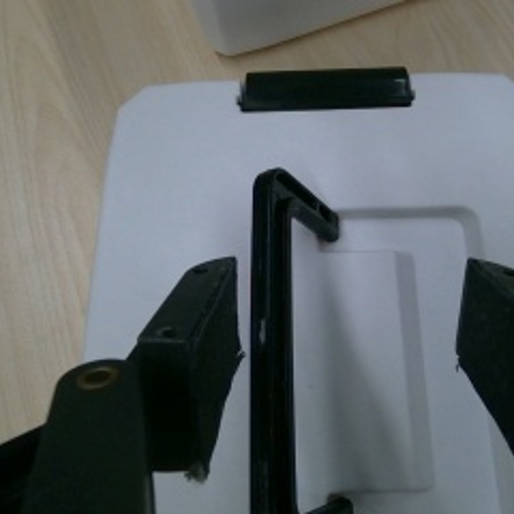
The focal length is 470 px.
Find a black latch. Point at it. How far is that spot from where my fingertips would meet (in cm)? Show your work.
Where the fingertips would meet: pixel (340, 292), depth ≈ 11.2 cm
Black latch: pixel (326, 88), depth ≈ 18.7 cm
Forward = object depth - fingertip depth = 18.7 - 11.2 = 7.5 cm
Right of the fingertips ≈ 0.1 cm
Down from the fingertips ≈ -7.7 cm
Distance = sqrt(forward^2 + right^2 + down^2) = sqrt(7.5^2 + 0.1^2 + (-7.7)^2) = 10.7 cm
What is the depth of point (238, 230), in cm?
17.2
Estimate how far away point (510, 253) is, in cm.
16.8
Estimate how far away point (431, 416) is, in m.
0.153
